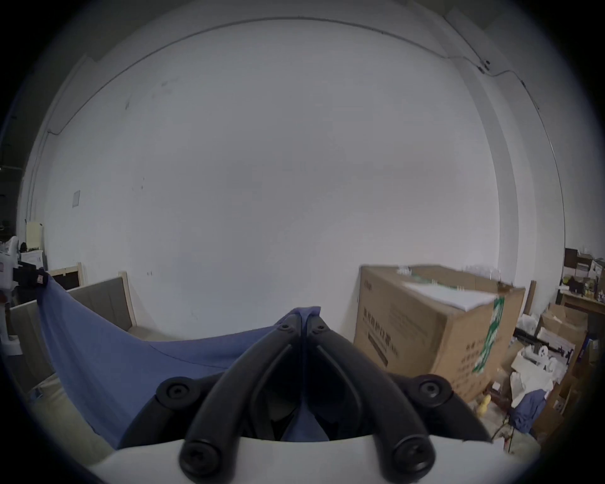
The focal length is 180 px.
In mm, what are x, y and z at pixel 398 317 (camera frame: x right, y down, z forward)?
(310, 243, 494)

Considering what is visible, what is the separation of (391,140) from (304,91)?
0.584 meters

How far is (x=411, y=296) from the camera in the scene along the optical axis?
1.435 feet

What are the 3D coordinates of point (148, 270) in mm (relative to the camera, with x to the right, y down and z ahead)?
(-961, 176, 844)

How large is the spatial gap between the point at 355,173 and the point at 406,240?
0.462 metres

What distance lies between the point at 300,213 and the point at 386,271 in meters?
0.498

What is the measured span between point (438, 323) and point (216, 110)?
1372mm

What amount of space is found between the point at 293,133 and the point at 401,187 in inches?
25.88

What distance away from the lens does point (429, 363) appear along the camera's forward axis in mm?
300

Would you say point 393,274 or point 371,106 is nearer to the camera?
point 393,274

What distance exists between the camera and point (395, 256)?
89.2 cm

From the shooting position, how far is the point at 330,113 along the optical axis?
825 millimetres

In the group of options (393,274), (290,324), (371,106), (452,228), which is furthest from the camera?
(452,228)

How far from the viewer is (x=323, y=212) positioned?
0.865 m

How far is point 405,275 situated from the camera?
680mm

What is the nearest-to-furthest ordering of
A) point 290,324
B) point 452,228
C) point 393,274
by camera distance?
point 290,324, point 393,274, point 452,228

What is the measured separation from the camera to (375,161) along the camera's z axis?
0.850 metres

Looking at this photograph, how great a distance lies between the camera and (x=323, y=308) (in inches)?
35.27

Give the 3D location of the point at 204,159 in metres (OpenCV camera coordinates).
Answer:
(-0.537, -0.457, 0.824)

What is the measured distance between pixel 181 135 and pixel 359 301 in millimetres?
1426

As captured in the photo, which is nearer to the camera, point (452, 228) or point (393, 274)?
point (393, 274)

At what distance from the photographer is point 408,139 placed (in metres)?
0.840
